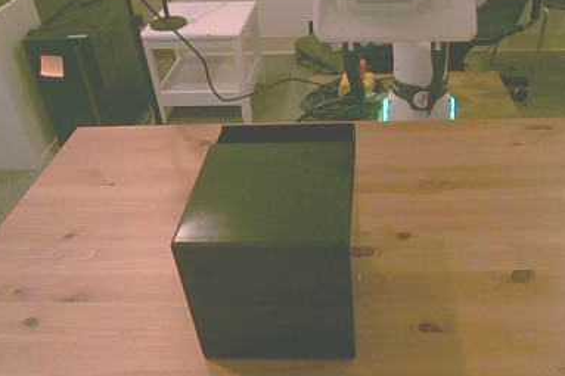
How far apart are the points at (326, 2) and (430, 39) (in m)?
0.132
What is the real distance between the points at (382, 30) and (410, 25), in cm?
3.4
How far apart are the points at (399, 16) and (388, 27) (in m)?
0.017
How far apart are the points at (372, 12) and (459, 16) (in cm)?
10.3
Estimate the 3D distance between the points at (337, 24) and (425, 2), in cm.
11.0
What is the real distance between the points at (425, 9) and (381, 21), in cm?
5.4
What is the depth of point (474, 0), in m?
0.659
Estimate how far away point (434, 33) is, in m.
0.683
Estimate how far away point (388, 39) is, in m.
0.700
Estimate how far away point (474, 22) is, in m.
0.668
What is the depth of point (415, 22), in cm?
68.4
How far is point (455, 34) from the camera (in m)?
0.678
